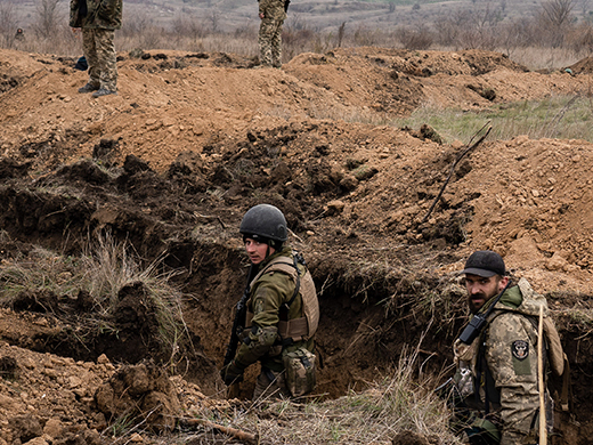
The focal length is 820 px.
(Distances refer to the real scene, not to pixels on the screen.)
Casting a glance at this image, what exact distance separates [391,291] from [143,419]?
2.53 m

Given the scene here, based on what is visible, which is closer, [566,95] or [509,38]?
[566,95]

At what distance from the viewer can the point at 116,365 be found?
4882 mm

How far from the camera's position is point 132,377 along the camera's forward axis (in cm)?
391

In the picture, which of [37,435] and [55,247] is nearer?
[37,435]

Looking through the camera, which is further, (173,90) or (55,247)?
(173,90)

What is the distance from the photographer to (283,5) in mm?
14613

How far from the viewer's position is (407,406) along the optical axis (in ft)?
14.3

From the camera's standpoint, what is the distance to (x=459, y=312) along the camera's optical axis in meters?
5.52

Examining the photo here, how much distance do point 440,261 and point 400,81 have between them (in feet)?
38.2

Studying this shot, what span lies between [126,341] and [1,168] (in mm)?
4326

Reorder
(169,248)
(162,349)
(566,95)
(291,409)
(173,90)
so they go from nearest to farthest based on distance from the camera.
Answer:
(291,409) → (162,349) → (169,248) → (173,90) → (566,95)

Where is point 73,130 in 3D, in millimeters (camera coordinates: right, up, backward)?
(-2727, 1121, -9914)

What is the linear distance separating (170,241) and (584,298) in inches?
132

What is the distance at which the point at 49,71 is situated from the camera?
1192cm

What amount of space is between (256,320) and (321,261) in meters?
1.63

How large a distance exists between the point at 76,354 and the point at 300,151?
155 inches

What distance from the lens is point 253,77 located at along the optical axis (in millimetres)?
13552

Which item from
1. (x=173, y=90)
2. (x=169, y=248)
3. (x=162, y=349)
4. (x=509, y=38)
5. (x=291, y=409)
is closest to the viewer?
(x=291, y=409)

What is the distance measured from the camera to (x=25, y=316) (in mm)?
5502

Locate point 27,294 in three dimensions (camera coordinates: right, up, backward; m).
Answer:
(-1.92, -0.52, -5.74)

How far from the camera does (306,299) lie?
488 centimetres

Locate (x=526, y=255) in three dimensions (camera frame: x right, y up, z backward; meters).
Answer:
(1.71, -0.24, -6.14)
